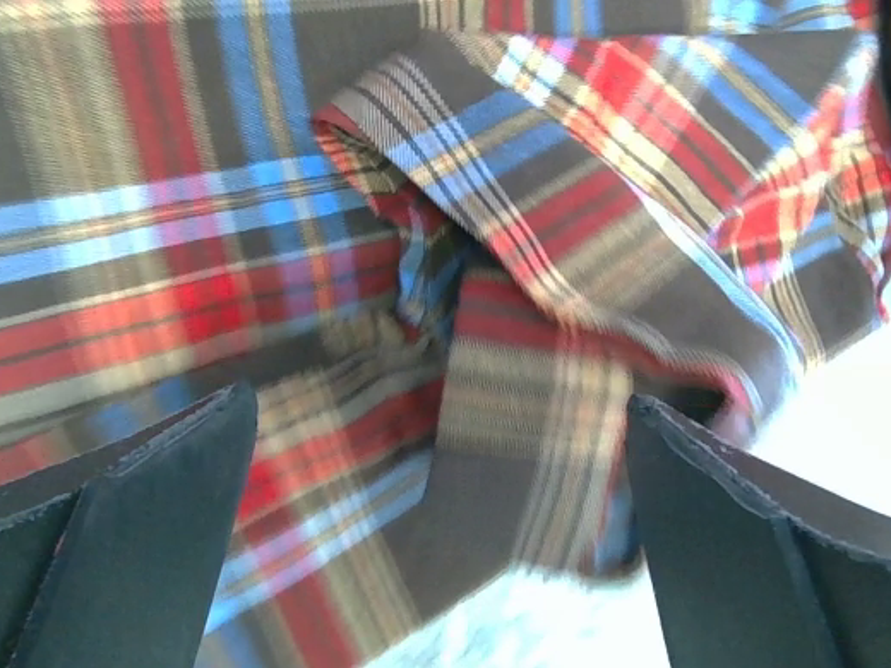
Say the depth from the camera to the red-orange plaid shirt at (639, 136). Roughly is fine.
About 237 mm from the camera.

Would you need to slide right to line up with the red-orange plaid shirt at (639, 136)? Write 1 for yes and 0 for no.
1

